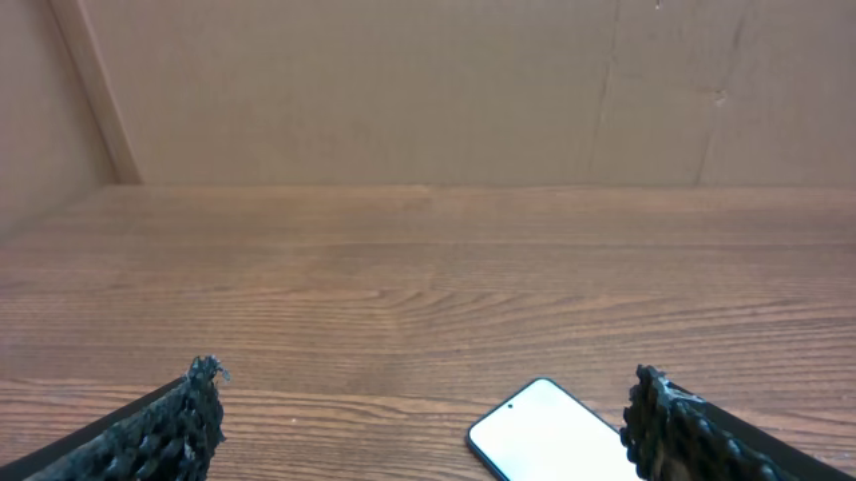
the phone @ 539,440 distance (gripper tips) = 19.9 cm
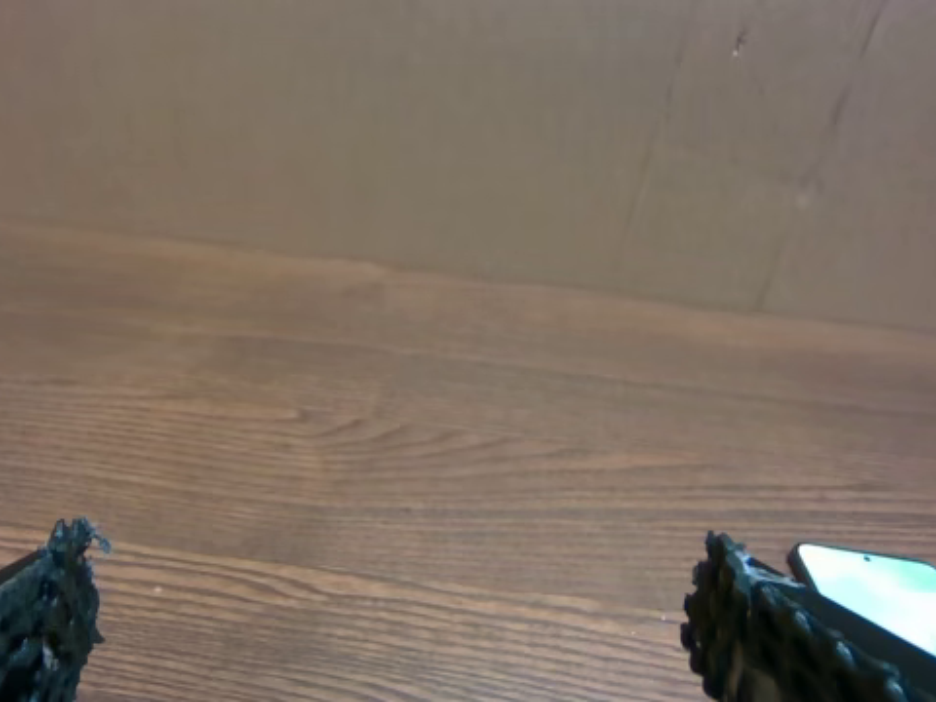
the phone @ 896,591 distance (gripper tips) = 34.1 cm
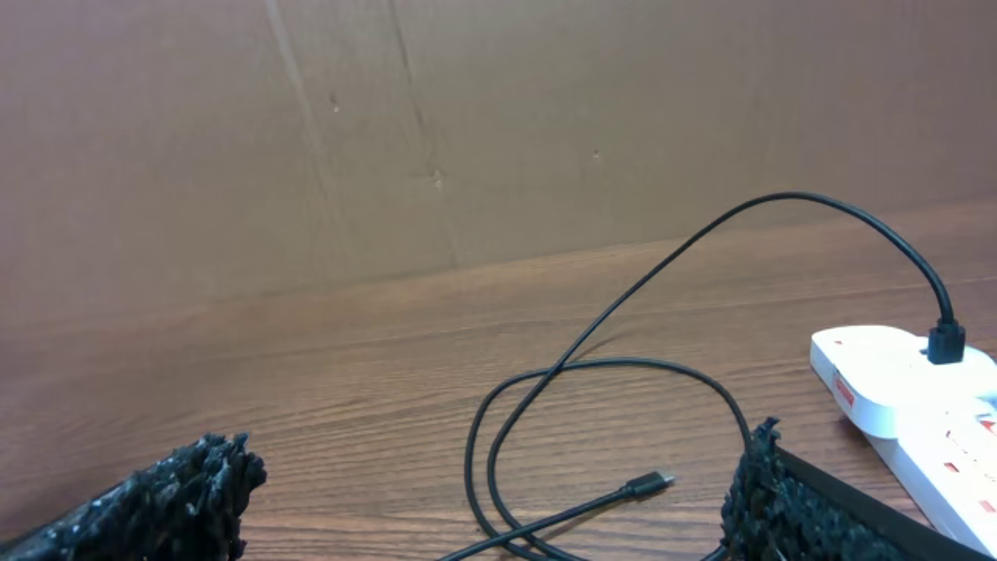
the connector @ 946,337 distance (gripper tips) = 28.3 cm
